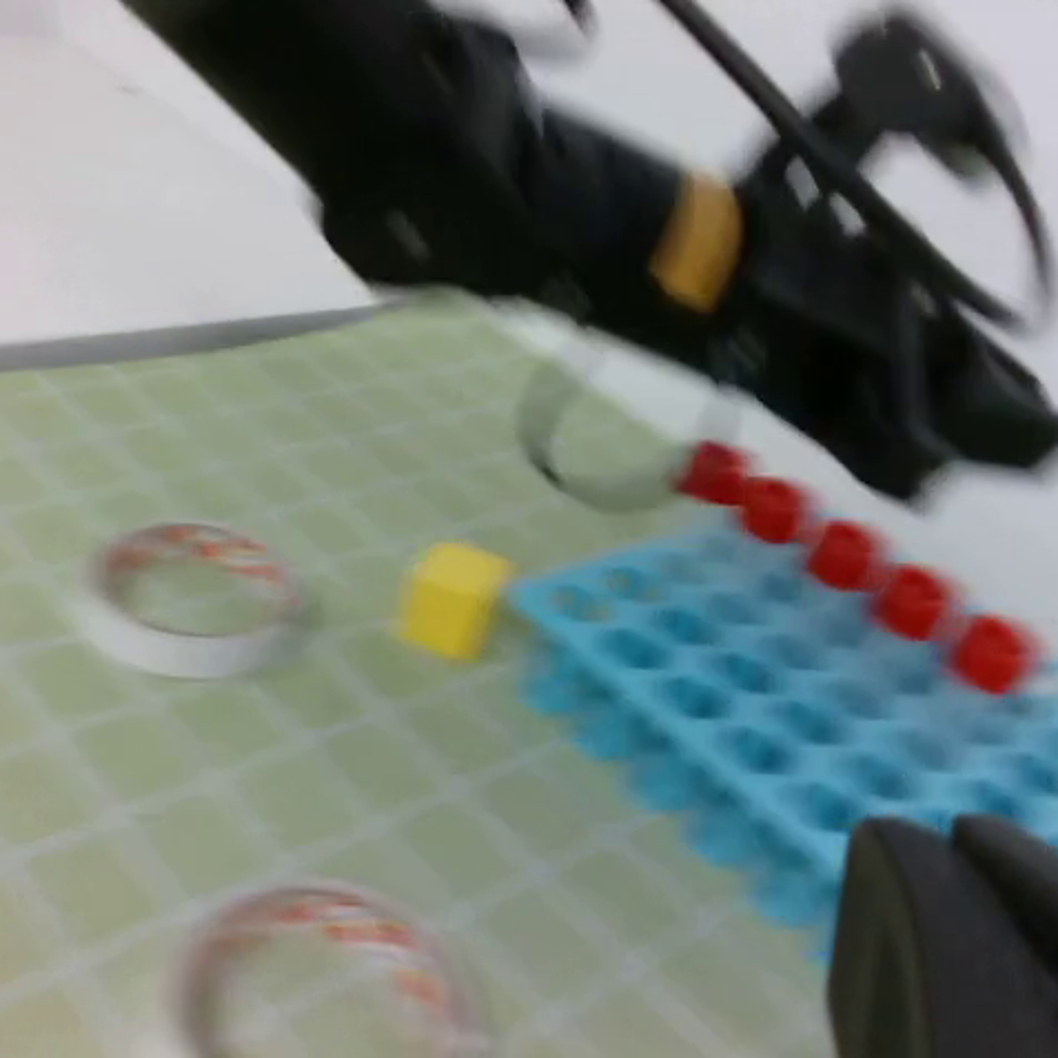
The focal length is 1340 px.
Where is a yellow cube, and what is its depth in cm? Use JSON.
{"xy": [455, 586], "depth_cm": 58.7}
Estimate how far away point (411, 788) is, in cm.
52.3
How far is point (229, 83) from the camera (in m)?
0.341
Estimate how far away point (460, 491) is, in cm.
73.1
